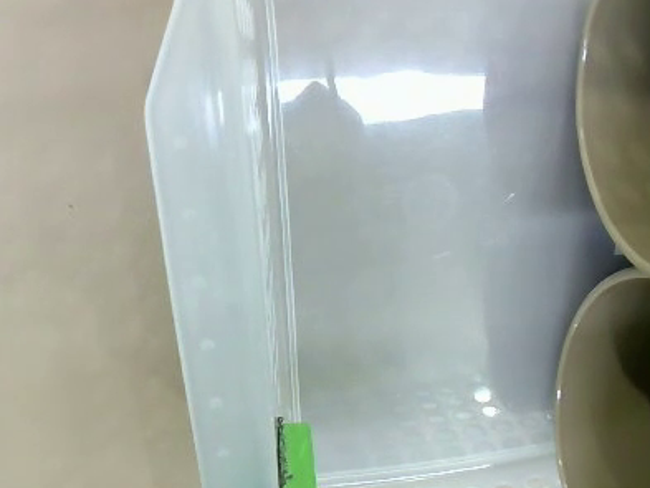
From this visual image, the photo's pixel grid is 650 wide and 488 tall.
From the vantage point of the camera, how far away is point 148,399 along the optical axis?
0.17m

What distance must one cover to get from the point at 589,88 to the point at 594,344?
0.259 ft

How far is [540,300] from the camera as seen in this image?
0.618 ft

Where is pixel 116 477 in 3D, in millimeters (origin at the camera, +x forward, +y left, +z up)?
(179, 68, -77)

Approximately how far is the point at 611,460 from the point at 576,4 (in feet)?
0.46

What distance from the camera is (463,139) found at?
16.7 centimetres

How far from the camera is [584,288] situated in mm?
191

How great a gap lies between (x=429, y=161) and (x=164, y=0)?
0.08 meters

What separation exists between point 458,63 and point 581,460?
0.13 m

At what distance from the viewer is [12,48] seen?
0.446 feet

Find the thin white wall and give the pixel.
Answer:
[220, 205]

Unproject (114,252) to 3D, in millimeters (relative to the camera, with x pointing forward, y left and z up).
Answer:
(159, 58, -2)

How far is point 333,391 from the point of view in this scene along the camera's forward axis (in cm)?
18.3

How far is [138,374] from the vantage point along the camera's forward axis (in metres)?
0.17

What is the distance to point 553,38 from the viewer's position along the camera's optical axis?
165 millimetres
